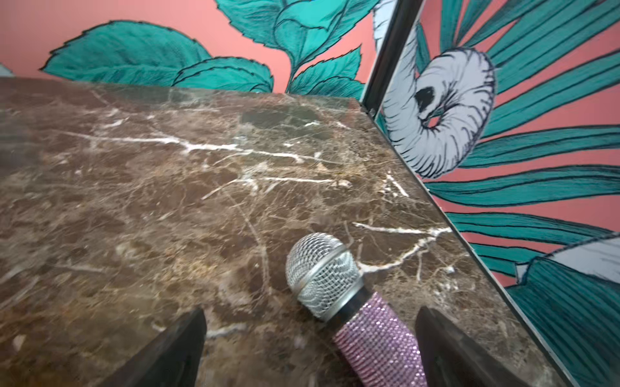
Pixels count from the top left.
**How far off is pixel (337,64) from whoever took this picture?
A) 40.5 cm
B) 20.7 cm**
A) 40.5 cm

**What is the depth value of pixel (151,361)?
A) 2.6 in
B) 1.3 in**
A) 2.6 in

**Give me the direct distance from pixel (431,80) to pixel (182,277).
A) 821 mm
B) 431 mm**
B) 431 mm

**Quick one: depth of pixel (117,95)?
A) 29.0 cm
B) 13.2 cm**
A) 29.0 cm

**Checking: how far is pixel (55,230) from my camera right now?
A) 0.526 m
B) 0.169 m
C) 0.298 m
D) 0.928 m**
B) 0.169 m

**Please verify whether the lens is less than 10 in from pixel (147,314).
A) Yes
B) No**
A) Yes

